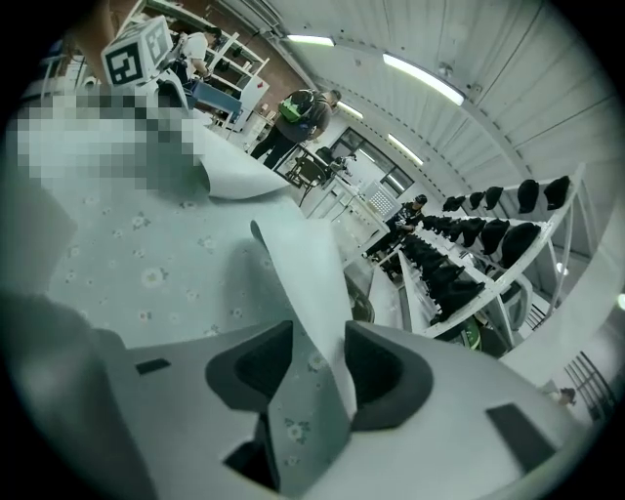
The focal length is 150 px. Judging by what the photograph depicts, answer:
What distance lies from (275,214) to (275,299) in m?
0.209

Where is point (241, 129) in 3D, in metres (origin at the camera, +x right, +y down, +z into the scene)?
(-2.289, -3.596, 3.434)

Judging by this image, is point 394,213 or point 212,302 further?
point 394,213

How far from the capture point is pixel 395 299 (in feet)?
6.637

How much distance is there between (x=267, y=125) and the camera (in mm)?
3717

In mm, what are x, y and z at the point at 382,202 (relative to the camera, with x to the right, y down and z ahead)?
(705, -502, 1498)

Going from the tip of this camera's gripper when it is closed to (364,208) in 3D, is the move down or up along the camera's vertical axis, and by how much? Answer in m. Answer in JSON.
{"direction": "up", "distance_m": 0.459}

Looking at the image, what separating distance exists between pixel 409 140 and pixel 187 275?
4767mm

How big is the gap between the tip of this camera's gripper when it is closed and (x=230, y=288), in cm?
9.9

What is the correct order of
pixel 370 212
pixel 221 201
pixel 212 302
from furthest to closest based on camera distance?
pixel 370 212 > pixel 221 201 > pixel 212 302

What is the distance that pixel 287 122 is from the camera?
1.548 m

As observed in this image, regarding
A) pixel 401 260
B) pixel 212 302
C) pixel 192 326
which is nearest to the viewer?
pixel 192 326

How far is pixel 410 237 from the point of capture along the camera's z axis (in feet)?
6.535

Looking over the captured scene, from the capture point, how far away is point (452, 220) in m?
1.268

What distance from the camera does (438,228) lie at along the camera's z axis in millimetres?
1395

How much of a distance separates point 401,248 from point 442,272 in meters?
1.550

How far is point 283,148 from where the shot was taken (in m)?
1.817

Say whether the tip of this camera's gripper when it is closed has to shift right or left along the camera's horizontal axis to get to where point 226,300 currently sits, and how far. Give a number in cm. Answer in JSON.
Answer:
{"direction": "left", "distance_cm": 8.9}

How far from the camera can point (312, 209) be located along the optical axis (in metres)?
1.707

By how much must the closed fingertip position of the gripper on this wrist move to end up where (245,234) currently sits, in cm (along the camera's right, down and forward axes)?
(-10.5, -7.4, 10.8)

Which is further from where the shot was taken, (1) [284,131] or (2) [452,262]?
(1) [284,131]

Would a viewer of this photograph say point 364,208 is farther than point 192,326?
Yes

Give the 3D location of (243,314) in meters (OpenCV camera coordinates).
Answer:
(-0.080, 0.072, 0.142)

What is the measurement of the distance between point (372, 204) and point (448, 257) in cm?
88.1

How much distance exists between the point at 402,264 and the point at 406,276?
37.3 cm

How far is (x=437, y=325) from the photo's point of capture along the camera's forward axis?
1.765 feet

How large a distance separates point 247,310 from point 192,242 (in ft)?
0.339
